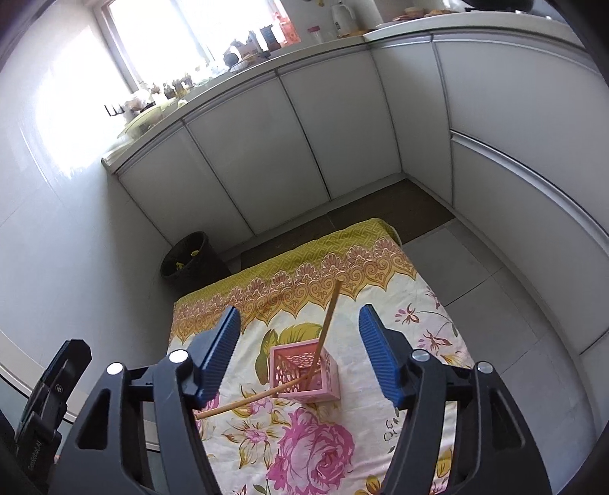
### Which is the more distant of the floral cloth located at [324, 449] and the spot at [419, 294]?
spot at [419, 294]

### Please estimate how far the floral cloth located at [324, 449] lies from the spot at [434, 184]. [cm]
97.0

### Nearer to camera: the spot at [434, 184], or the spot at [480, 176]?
spot at [480, 176]

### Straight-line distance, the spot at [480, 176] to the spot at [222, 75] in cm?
137.0

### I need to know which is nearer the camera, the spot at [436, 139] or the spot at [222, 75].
spot at [436, 139]

